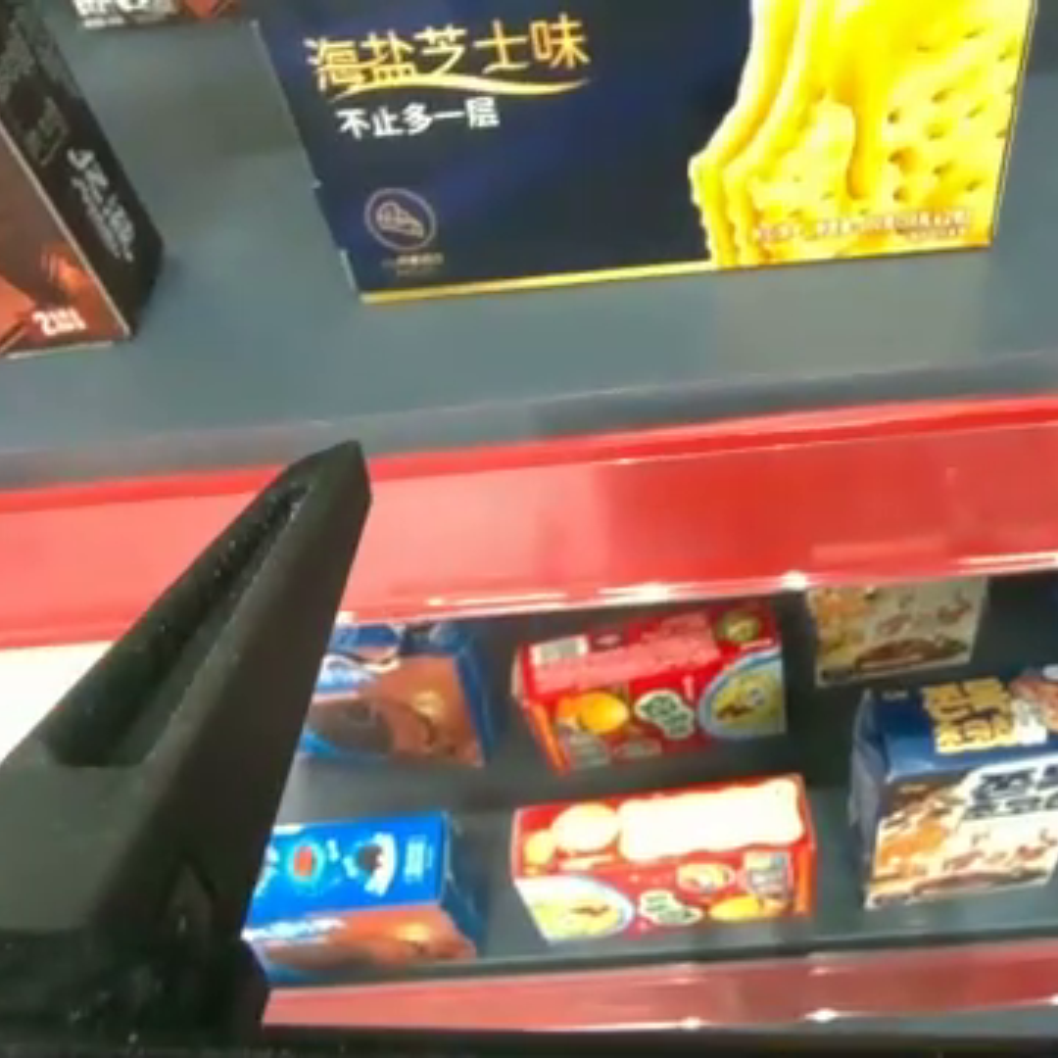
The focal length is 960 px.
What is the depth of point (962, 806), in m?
0.429
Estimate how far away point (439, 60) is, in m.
0.209
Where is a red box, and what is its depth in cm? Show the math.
Pixel: (642, 865)
Endpoints: (516, 879), (813, 843)
Size in the image = √((813 - 516)² + (879 - 843)²) = 299 px
Physical size ≈ 14.3 cm
Depth = focal length · physical size / size in the image = 960 · 14.3 / 299 = 45.9 cm
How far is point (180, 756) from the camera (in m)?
0.079
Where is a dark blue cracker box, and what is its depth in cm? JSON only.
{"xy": [365, 906], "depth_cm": 46.2}
